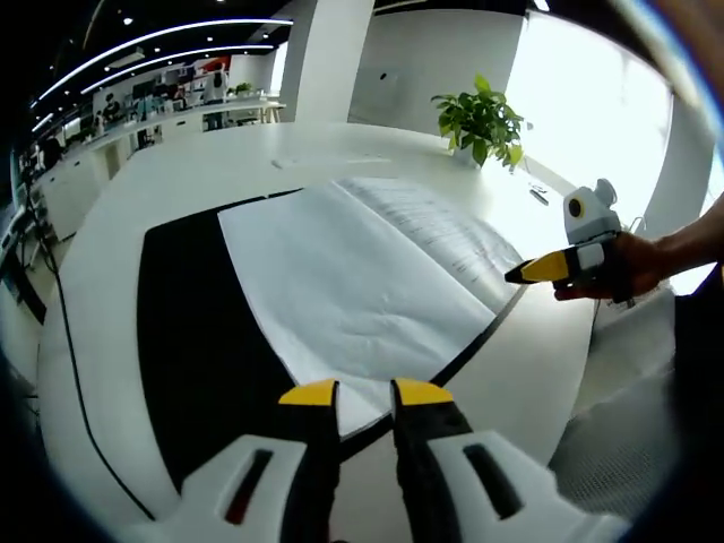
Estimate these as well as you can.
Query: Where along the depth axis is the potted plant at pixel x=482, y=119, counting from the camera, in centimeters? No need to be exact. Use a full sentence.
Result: The distance from the camera to the potted plant at pixel x=482, y=119 is 64 centimeters.
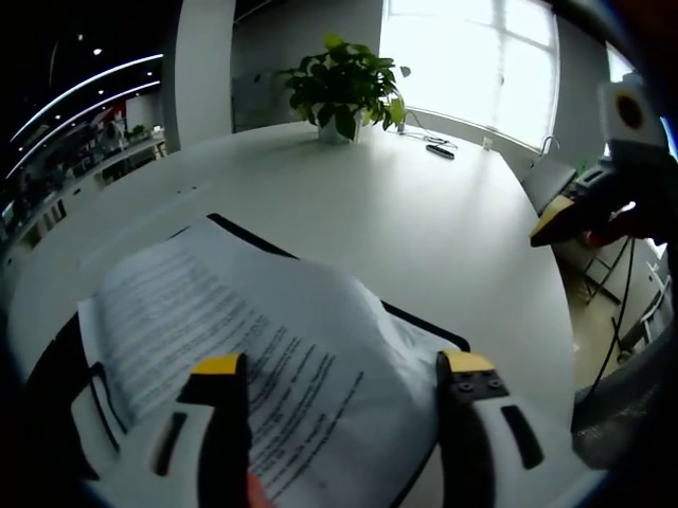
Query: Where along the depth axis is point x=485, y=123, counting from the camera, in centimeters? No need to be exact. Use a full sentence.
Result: The distance from the camera to point x=485, y=123 is 147 centimeters.
